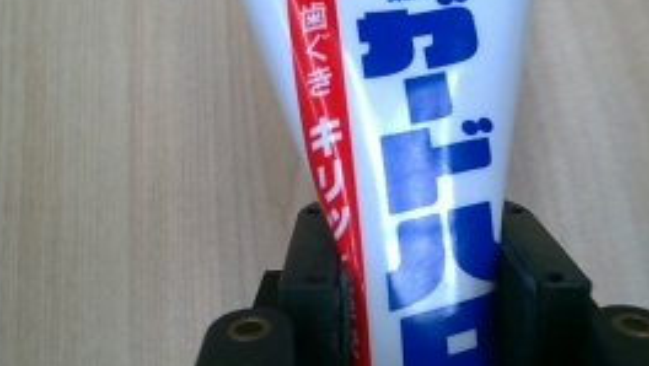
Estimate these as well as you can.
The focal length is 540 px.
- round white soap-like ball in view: no
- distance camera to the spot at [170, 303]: 5 inches
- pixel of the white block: not in frame
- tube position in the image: [411, 153]
